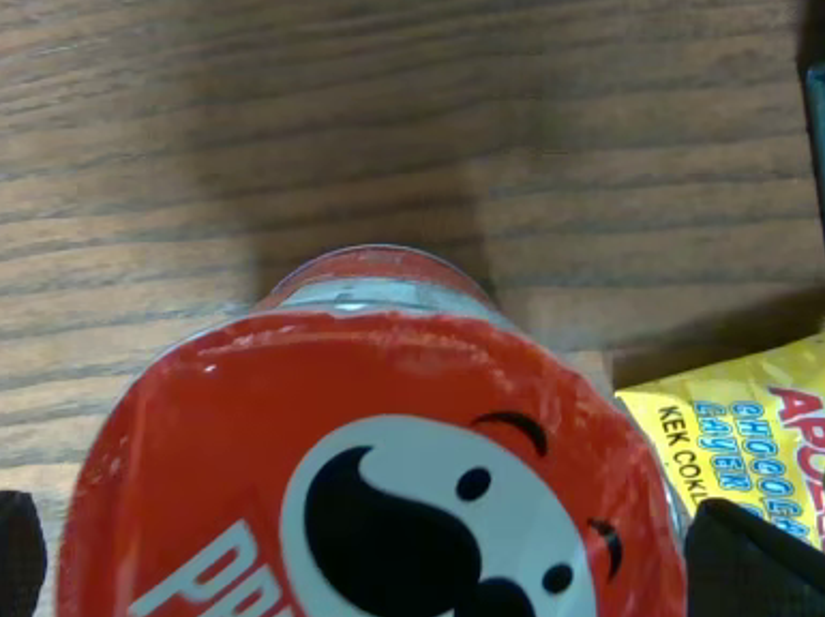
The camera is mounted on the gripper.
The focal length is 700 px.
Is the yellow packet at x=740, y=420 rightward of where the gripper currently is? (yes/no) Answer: yes
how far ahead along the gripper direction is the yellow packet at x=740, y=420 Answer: 5.0 centimetres
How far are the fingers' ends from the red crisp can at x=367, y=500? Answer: 2.8 centimetres
